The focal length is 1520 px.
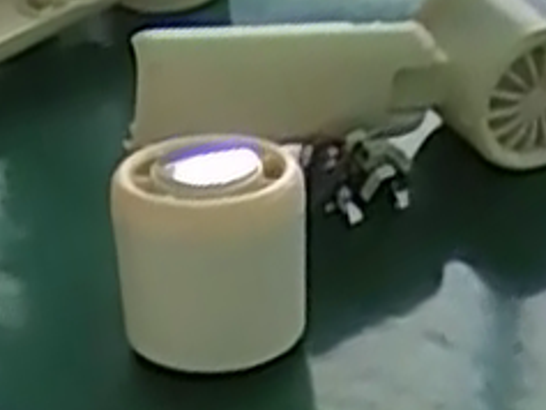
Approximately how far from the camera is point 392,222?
55.6 centimetres

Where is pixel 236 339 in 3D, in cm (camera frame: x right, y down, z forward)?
(-1.1, 3.9, 44.0)

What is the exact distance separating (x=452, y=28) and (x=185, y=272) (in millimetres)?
146

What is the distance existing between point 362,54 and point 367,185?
4.4 centimetres

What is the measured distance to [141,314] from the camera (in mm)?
444

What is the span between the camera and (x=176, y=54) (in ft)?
1.569

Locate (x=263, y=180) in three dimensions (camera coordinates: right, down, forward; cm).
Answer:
(-0.3, -0.7, 43.2)

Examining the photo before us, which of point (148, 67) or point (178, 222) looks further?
point (148, 67)

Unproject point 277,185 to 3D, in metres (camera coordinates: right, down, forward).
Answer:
(0.001, -0.006, 0.431)

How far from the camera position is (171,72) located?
1.568 feet

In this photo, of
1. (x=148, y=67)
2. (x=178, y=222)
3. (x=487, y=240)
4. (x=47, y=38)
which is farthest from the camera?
(x=47, y=38)

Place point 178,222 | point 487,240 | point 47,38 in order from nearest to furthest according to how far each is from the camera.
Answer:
point 178,222
point 487,240
point 47,38

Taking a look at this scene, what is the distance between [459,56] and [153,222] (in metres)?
0.140

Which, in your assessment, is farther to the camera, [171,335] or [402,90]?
[402,90]

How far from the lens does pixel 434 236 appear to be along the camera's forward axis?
55.7 cm

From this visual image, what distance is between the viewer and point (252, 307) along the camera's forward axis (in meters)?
0.437

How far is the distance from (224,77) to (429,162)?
0.123 m

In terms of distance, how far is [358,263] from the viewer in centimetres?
55.2

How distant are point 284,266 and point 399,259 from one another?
12.7 cm

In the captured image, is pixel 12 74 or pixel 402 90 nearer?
pixel 402 90

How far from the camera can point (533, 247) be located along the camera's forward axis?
55.5 centimetres

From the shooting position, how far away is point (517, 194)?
0.553 metres

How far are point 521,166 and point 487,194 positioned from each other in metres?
0.027
